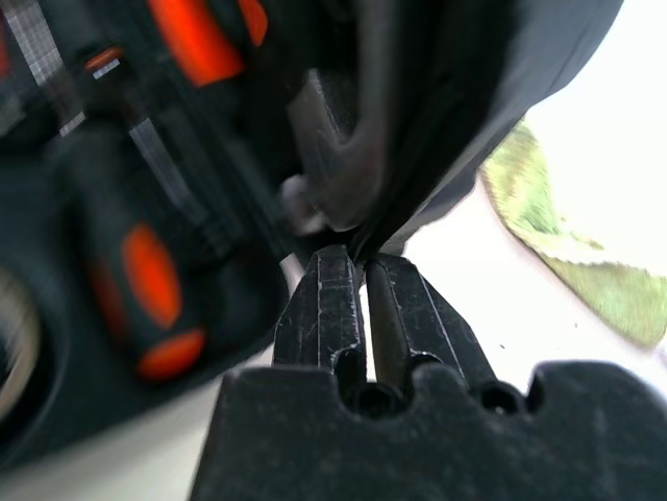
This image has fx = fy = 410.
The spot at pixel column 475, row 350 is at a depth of 6.7 centimeters.
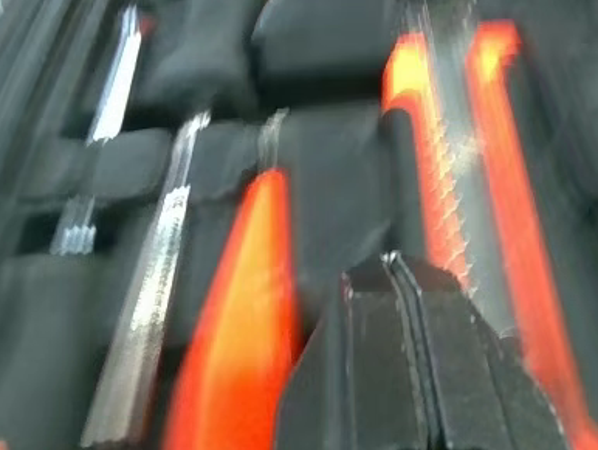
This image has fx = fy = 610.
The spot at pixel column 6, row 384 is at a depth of 9.5 centimeters.
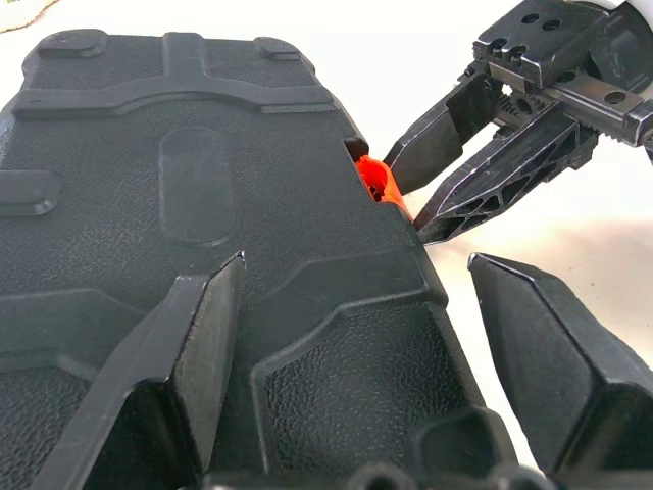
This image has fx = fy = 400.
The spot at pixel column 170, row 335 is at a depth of 6.5 centimeters.
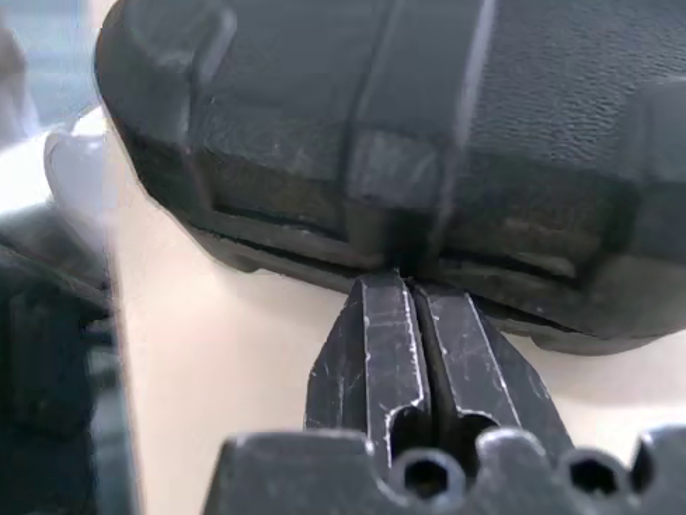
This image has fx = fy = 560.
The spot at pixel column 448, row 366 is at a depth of 6.7 centimeters.
